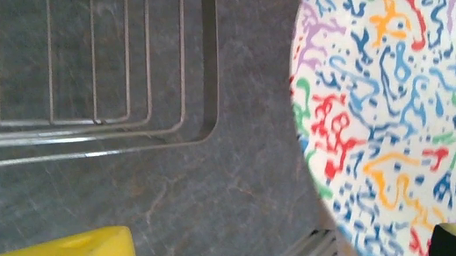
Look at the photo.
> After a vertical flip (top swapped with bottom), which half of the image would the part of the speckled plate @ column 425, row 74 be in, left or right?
right
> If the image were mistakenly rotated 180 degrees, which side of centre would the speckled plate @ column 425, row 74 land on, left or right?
left
